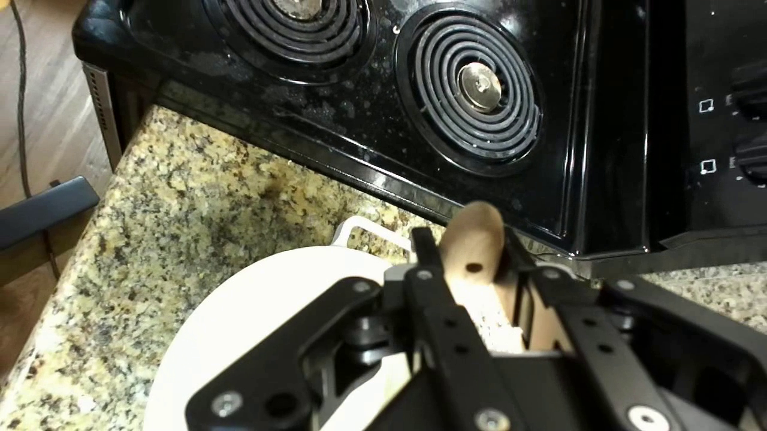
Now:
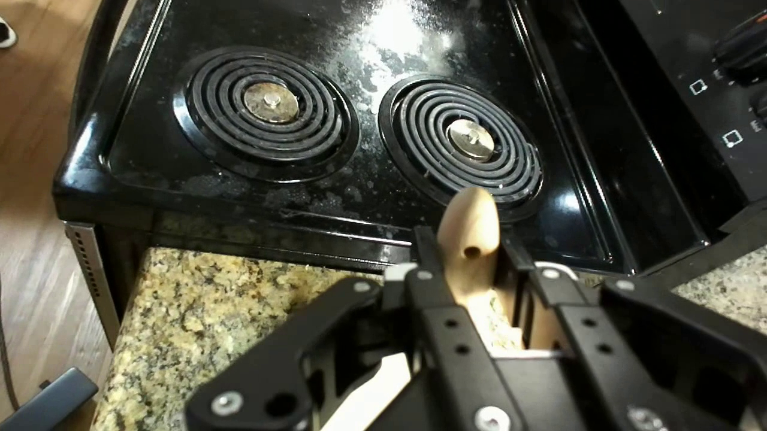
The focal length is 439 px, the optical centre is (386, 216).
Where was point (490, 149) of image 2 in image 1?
[495, 102]
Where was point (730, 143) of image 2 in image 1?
[703, 171]
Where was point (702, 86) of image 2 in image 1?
[709, 106]
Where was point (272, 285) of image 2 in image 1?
[254, 169]
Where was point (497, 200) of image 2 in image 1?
[480, 153]
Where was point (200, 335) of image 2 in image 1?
[181, 194]
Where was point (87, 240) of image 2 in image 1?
[100, 82]
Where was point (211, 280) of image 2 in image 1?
[201, 149]
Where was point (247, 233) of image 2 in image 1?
[243, 116]
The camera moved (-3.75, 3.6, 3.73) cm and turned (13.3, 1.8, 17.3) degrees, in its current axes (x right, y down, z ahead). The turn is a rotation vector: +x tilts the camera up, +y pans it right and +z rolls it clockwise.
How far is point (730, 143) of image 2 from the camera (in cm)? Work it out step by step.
Match in image 1: (703, 171)
Lens distortion: small
Without the rotation = (703, 171) rotated by (-13.3, -1.8, -17.3) degrees = (665, 185)
Parallax in x = 665 - 730 = -65 px
Pixels from centre = 665 - 386 = 279 px
Depth = (focal length * move right - pixels from centre * move ahead) / parallax = (439 * (-3.75) - 279 * 3.73) / (-65) = (-1646.25 - 1040.67) / (-65) = -2686.92 / (-65) = 41.3 cm
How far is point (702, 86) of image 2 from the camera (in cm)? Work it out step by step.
Match in image 1: (709, 106)
Lens distortion: small
Without the rotation = (709, 106) rotated by (-13.3, -1.8, -17.3) degrees = (644, 128)
Parallax in x = 644 - 702 = -58 px
Pixels from centre = 644 - 386 = 258 px
Depth = (focal length * move right - pixels from centre * move ahead) / parallax = (439 * (-3.75) - 258 * 3.73) / (-58) = (-1646.25 - 962.34) / (-58) = -2608.59 / (-58) = 45.0 cm
